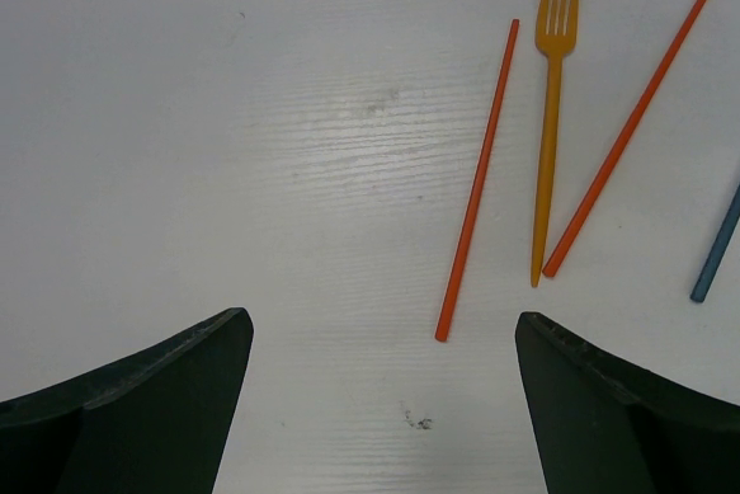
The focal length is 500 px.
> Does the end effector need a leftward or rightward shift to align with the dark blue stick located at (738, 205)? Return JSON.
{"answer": "right"}
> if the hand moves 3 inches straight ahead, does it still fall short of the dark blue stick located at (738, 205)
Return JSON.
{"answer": true}
